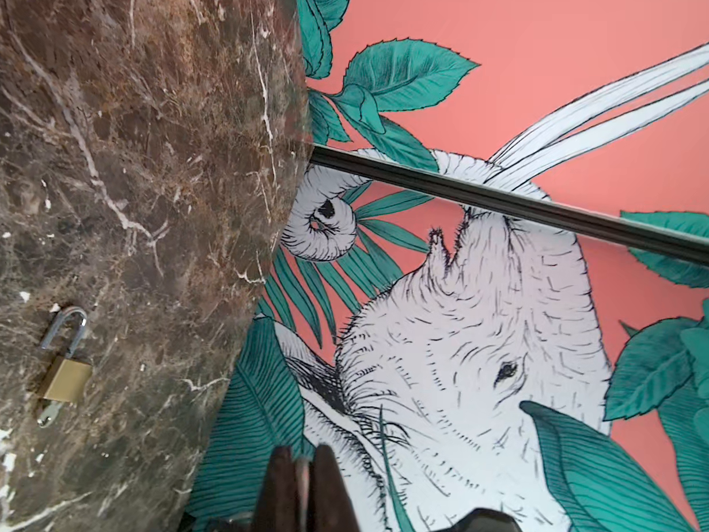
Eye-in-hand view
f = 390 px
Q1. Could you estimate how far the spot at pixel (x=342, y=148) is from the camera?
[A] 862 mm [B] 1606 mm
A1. A

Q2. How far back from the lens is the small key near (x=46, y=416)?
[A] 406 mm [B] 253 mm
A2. B

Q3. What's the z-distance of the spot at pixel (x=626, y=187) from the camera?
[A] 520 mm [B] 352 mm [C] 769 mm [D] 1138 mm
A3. C

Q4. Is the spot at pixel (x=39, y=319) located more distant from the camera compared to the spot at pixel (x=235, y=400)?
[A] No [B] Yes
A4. A

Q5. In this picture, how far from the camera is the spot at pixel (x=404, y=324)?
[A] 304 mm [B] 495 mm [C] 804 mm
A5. C

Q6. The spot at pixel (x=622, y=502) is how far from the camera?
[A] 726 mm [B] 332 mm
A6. A

